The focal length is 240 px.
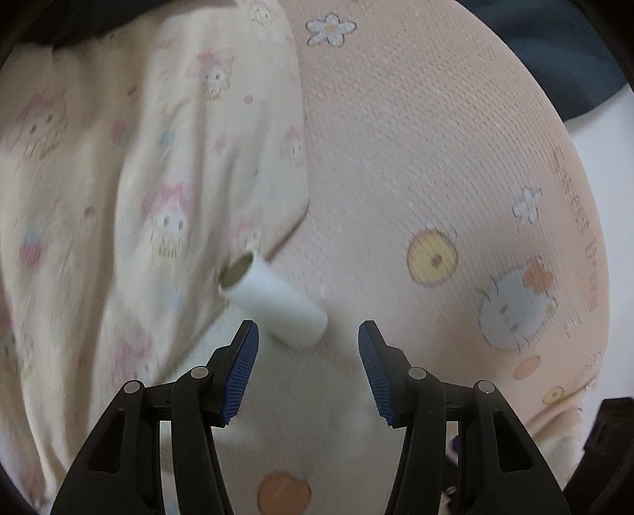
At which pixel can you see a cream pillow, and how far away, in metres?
(139, 178), 0.103 metres

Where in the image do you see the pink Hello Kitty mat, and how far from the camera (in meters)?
(416, 159), 0.215 meters

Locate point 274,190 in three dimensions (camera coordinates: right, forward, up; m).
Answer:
(-0.032, 0.198, 0.061)

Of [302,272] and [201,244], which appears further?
[302,272]

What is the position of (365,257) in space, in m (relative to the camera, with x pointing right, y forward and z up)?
(0.057, 0.258, 0.006)

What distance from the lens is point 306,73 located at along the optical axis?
20.2 cm

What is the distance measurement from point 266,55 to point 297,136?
81 mm

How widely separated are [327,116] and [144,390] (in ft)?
0.849

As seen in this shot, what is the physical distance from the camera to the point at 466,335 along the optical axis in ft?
0.919

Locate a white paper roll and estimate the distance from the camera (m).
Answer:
(274, 303), 0.198 m

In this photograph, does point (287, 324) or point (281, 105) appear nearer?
point (281, 105)

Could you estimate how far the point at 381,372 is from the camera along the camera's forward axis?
0.264 ft

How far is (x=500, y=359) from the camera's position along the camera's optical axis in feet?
0.964

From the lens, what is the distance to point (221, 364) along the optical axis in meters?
0.081

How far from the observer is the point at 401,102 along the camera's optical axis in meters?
0.195

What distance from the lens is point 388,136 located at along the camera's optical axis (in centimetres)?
21.2

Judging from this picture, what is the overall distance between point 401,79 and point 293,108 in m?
0.120

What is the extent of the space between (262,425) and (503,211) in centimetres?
32.7

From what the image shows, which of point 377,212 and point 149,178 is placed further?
point 377,212

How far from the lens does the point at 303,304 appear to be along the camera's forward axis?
0.708ft
